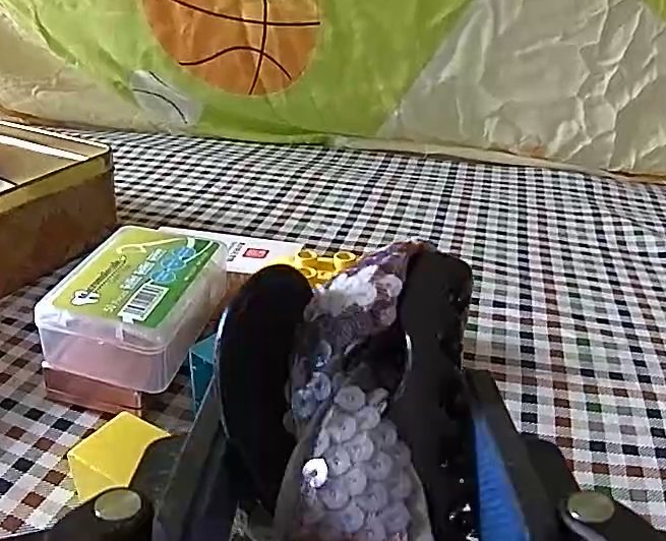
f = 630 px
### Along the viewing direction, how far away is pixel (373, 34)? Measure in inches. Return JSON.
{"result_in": 18.1}

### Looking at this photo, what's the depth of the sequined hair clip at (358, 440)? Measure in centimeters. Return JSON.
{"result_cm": 9.7}

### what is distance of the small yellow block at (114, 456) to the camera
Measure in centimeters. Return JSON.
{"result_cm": 16.0}

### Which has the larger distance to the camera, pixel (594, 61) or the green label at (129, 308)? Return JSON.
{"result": "pixel (594, 61)"}

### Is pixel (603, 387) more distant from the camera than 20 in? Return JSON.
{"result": false}

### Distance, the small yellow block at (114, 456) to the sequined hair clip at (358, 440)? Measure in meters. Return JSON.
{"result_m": 0.093}

